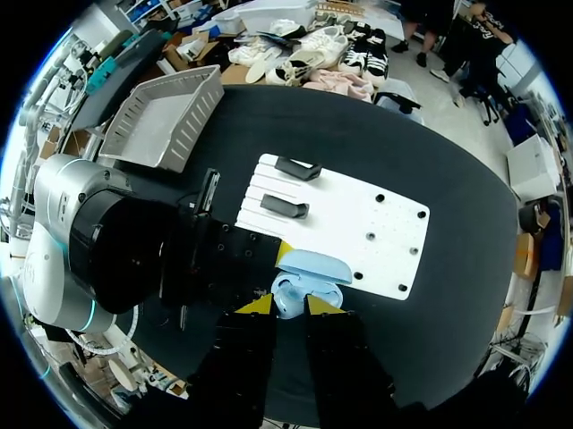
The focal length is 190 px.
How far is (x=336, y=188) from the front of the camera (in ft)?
0.909

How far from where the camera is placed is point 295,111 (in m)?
0.310

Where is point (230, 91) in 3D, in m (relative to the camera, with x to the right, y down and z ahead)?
(-0.136, -0.303, 0.337)

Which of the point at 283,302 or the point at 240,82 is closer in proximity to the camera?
the point at 283,302

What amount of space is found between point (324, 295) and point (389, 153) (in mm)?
287

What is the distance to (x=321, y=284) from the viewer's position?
4.08 inches

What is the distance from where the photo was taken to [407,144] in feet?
0.916

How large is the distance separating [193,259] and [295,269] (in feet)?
0.236

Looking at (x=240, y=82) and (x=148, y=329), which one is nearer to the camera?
(x=148, y=329)

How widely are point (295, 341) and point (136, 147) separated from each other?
0.598 meters

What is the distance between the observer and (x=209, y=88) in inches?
10.98

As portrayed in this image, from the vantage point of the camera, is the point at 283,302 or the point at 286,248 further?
the point at 286,248

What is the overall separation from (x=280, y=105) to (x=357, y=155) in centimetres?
17.7

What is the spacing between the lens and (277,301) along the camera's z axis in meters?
0.106

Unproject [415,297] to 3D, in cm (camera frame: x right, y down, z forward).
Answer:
(21.0, 12.3, 25.0)

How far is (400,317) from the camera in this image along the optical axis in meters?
0.249

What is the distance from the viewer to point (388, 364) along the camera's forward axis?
0.240 m
